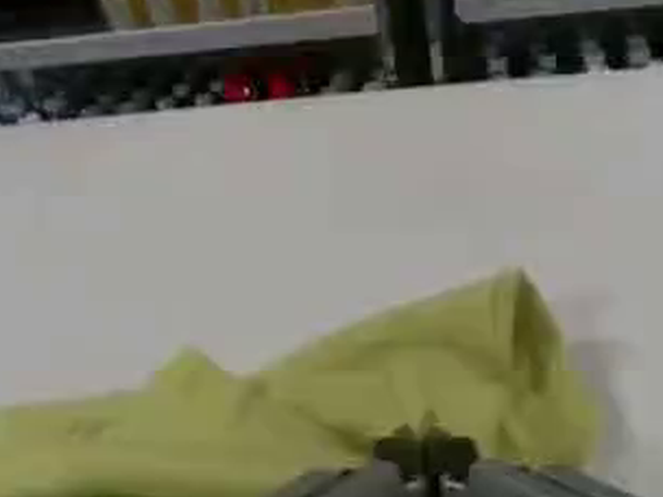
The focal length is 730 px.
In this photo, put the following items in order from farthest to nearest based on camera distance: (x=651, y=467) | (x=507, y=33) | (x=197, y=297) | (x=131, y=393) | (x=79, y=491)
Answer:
1. (x=507, y=33)
2. (x=197, y=297)
3. (x=131, y=393)
4. (x=79, y=491)
5. (x=651, y=467)

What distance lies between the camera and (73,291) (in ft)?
1.360

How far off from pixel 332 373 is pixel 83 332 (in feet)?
0.483

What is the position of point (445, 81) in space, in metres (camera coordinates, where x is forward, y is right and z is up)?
(1.003, 0.160, 0.229)

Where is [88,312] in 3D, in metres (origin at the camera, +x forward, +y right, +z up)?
(0.394, -0.127, -0.035)

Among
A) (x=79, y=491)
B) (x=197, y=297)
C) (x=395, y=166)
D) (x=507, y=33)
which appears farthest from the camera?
(x=507, y=33)

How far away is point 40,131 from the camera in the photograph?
63.2 cm

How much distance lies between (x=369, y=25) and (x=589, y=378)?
0.842 m

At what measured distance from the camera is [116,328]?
1.238ft

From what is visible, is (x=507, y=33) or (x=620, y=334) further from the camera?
(x=507, y=33)

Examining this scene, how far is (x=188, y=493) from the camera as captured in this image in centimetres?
26.1

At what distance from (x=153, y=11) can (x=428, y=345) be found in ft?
3.149

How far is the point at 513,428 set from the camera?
26.0 cm

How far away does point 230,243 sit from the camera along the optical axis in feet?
1.399

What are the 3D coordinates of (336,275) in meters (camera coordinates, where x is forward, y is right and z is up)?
(0.378, 0.004, -0.015)

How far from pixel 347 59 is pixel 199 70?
0.925ft

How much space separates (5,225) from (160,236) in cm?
12.2

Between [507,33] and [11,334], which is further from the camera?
[507,33]

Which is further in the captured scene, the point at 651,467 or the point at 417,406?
the point at 417,406

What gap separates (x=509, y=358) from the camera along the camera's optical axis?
0.284 meters

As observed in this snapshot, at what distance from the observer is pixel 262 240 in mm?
422

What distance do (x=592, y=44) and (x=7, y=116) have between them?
0.995 metres

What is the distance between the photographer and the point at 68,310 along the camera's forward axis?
1.305 ft
